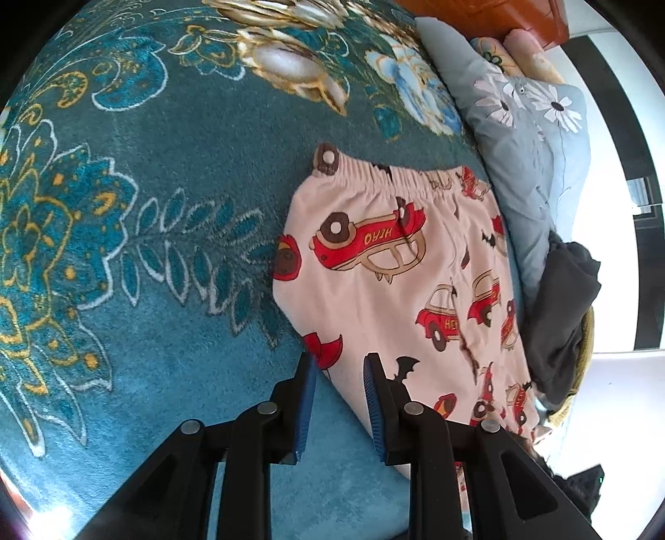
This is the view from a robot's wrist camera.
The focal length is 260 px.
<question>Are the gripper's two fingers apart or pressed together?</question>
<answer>Apart</answer>
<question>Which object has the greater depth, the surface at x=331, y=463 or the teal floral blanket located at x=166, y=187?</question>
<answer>surface at x=331, y=463</answer>
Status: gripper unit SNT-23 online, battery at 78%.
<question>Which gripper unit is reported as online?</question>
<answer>SNT-23</answer>
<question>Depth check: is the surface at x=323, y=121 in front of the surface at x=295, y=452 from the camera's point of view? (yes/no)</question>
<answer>No.</answer>
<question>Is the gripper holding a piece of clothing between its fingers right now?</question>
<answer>No, it's empty</answer>
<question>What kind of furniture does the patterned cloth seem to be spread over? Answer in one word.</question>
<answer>Bed</answer>
